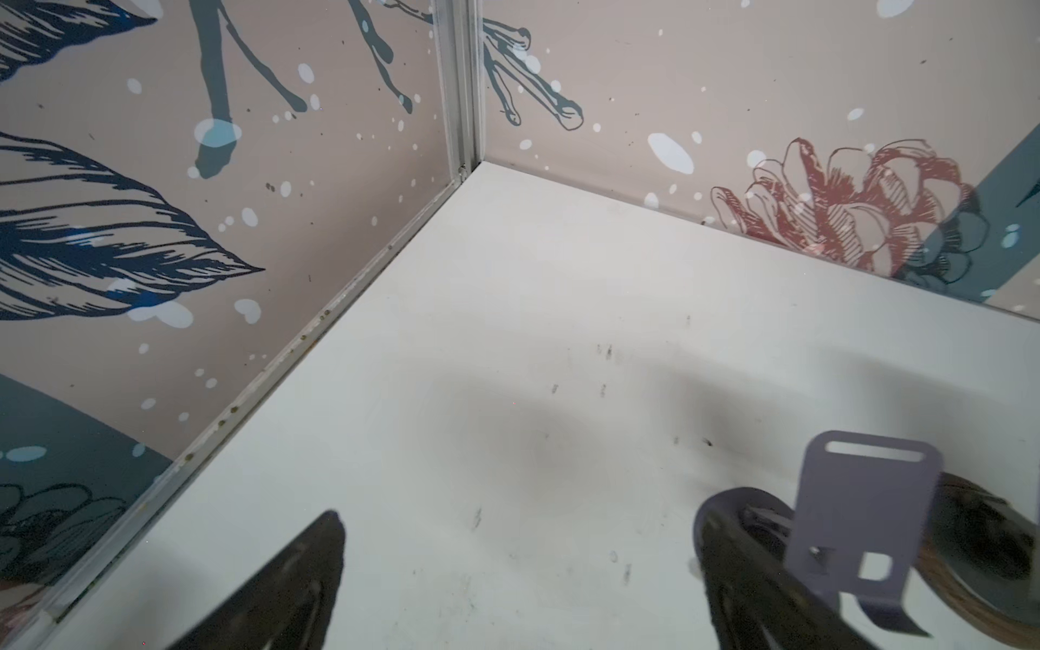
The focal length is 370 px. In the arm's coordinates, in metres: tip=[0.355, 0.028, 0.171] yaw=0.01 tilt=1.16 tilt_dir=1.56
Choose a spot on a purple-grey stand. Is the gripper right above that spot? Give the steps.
Purple-grey stand: pixel (862, 523)
Going straight down, the gripper lands at: (500, 594)
Error right in the picture ≈ 0.168 m
Error up in the picture ≈ 0.018 m
Picture right, in the arm's axes = (cos(yaw), sin(yaw)) = (cos(0.01), sin(0.01)) = (1.000, 0.010)
Picture up, in the arm's axes = (-sin(yaw), cos(yaw)) = (-0.010, 1.000)
Move = error right · picture right + error up · picture up = 0.168 · (1.000, 0.010) + 0.018 · (-0.010, 1.000) = (0.168, 0.020) m
New position = tip + move = (0.355, 0.028) + (0.168, 0.020) = (0.523, 0.048) m
Length of the move = √(0.168² + 0.020²) = 0.169 m
Lined up (within 0.02 m)? 0.169 ≥ 0.02, so no
